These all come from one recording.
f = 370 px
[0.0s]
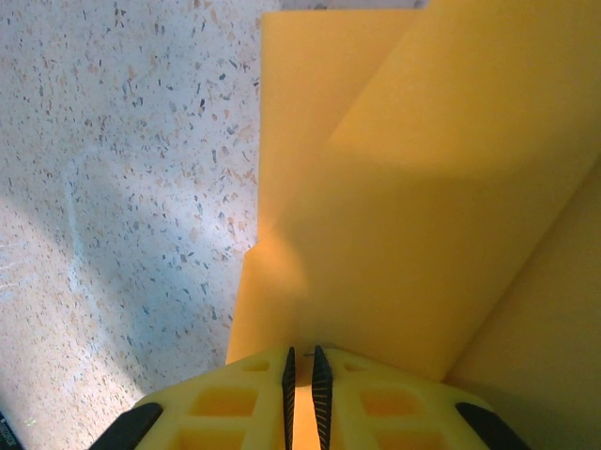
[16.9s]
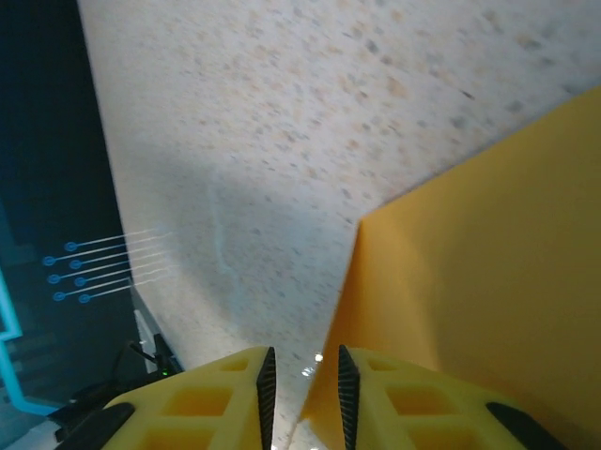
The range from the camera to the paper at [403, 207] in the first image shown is 3 inches.
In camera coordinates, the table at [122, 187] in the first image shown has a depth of 5 inches.
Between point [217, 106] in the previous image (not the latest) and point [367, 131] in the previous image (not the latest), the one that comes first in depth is point [367, 131] in the previous image (not the latest).
